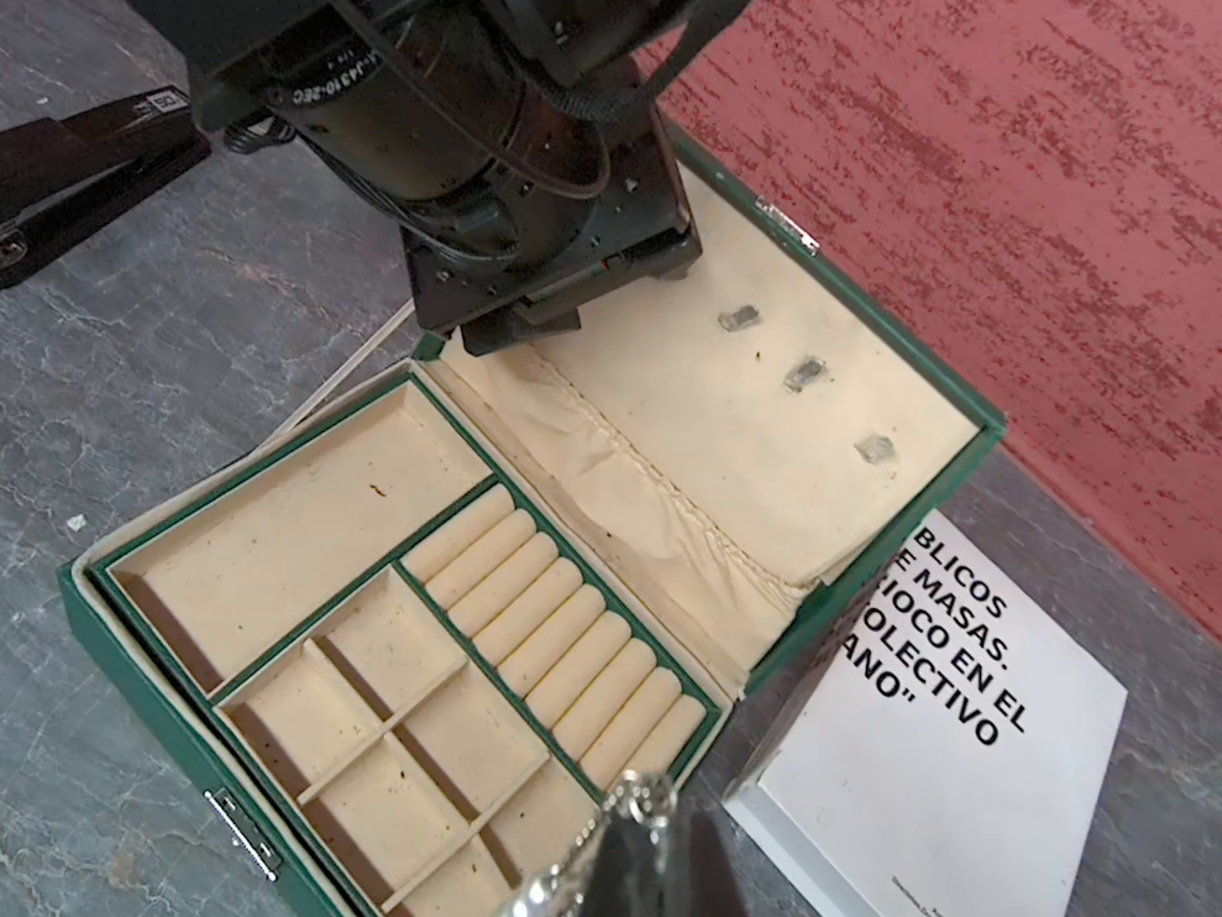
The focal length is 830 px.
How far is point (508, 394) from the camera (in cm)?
42.0
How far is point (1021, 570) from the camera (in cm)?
59.5
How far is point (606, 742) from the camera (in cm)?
35.8
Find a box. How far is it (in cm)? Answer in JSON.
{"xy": [471, 604], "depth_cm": 36.7}
